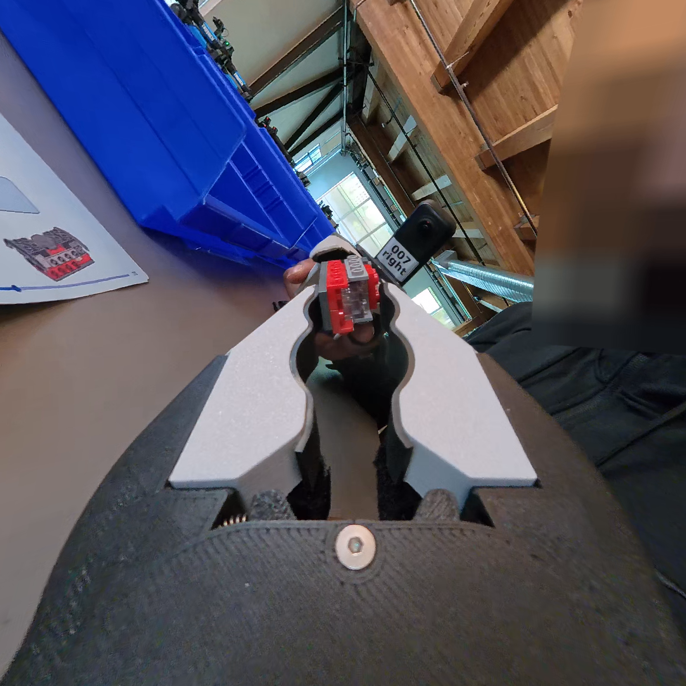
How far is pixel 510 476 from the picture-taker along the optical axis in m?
0.064

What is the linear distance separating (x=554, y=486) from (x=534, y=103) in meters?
4.682

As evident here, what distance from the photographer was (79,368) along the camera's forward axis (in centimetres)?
13.7

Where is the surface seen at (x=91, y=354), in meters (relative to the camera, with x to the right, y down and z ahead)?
(-0.106, 0.004, 0.146)

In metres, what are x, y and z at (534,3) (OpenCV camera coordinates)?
(1.675, -2.963, 2.654)

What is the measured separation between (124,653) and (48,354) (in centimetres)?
12.4

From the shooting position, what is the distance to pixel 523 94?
134.45 inches

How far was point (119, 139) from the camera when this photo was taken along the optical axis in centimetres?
22.6

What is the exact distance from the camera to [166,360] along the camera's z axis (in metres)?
0.184

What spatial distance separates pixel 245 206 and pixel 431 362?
390 mm

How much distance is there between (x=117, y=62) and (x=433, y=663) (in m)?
0.327

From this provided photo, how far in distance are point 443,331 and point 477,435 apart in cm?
3.9

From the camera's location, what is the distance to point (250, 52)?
4224mm

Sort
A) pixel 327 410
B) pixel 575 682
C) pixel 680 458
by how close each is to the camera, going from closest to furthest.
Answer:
pixel 575 682
pixel 680 458
pixel 327 410

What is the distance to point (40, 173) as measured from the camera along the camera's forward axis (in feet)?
0.601

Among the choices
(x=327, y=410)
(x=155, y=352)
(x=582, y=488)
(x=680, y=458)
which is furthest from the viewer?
(x=327, y=410)

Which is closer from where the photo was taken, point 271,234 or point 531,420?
point 531,420

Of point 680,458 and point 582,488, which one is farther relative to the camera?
point 680,458

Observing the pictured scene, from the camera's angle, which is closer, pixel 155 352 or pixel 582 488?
pixel 582 488

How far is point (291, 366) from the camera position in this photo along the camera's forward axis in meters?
0.091

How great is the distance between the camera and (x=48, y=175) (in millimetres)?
188

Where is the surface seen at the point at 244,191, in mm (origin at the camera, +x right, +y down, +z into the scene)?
(-121, -189, 405)

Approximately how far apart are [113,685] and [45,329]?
0.136 metres
